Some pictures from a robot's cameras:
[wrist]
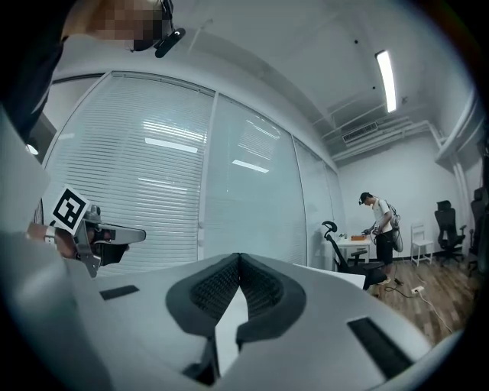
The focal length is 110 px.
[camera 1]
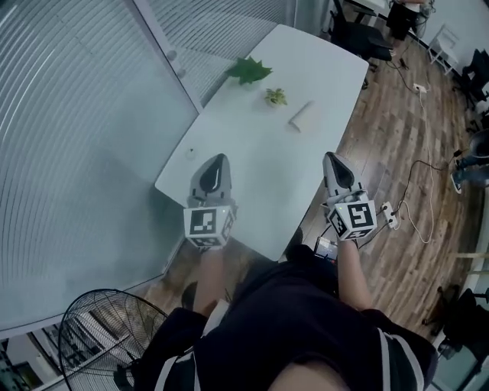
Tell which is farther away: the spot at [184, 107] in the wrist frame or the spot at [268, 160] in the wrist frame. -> The spot at [268, 160] in the wrist frame
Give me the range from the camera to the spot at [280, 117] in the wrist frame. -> 1383 mm
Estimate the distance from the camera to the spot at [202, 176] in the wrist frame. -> 658 mm
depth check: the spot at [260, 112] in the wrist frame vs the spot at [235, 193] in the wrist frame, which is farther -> The spot at [260, 112] in the wrist frame
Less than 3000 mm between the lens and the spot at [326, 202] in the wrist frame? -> Yes
